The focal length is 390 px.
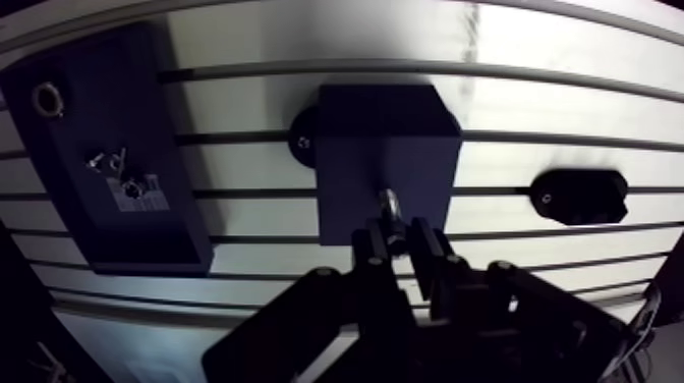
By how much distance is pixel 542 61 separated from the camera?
22.5 cm

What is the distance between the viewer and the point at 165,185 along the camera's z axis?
288 millimetres

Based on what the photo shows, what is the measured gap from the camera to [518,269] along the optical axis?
0.128 meters

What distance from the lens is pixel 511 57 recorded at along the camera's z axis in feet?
0.738

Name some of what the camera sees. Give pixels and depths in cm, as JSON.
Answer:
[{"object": "dark square block", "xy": [382, 153], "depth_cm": 19.4}, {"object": "slotted table", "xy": [255, 42], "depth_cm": 22.6}]

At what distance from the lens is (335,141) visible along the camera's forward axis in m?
0.190

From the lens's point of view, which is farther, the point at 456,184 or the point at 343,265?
the point at 343,265

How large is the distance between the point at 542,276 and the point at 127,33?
42.2 cm

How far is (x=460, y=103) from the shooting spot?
24.9 cm

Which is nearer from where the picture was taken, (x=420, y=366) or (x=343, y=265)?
(x=420, y=366)

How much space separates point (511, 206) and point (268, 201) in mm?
201

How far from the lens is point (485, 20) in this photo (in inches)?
8.34

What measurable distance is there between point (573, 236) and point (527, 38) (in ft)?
0.693

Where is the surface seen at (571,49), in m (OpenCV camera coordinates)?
(0.168, -0.100, 0.217)

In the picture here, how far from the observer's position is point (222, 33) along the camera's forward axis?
22.2cm

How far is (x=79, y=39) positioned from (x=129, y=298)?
0.305 m

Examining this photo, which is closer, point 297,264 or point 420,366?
point 420,366

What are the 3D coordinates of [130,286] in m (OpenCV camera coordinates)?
(-0.216, 0.100, 0.383)
